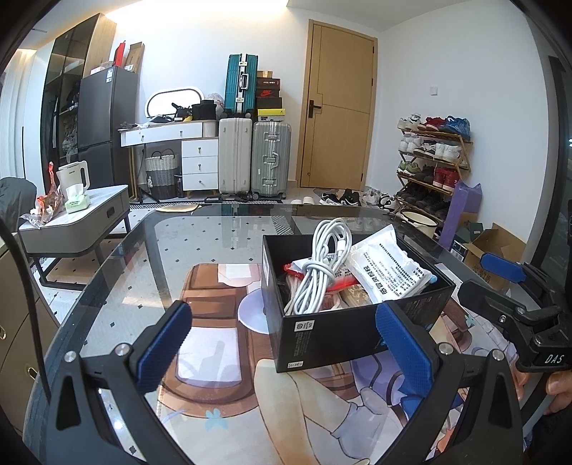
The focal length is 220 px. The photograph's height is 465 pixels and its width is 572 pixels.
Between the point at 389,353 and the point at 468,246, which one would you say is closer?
the point at 389,353

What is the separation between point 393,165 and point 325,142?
825 mm

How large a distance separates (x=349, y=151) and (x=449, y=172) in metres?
1.441

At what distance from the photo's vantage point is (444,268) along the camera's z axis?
33.4cm

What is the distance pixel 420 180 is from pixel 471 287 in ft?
5.808

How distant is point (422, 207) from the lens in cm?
147.4

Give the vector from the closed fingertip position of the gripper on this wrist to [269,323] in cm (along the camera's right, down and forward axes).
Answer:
(-1.5, 4.5, 6.4)

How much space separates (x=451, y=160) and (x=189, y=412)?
5.654 feet

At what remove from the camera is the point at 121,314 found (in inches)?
7.66

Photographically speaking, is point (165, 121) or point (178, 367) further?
point (165, 121)

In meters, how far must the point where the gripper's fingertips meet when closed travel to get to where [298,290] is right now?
0.053

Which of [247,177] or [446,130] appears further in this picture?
[247,177]

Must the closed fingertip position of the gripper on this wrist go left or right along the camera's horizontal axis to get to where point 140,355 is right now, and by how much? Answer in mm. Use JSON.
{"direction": "left", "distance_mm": 47}

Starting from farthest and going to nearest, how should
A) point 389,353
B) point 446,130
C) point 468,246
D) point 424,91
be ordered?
point 424,91 > point 446,130 > point 468,246 > point 389,353

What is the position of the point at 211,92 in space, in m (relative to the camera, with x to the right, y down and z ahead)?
(-0.751, -1.496, 1.811)

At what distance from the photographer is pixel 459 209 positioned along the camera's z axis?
1.108 metres

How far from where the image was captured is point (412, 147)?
1.455 m

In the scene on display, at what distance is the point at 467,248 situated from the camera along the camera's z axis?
37.66 inches

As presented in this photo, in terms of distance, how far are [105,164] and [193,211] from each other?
6.181 ft

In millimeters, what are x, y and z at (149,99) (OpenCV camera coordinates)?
(-1426, -1450, 1641)

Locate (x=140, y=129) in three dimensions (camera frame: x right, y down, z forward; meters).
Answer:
(-1.304, -0.976, 1.488)

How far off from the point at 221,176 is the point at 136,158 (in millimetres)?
1035

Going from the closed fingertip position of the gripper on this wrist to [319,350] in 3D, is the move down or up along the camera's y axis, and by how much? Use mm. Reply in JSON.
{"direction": "down", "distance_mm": 54}

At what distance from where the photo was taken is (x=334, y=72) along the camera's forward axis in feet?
6.390

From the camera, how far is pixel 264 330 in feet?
0.673

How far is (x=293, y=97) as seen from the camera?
6.698ft

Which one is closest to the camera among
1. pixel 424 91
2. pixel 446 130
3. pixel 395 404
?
pixel 395 404
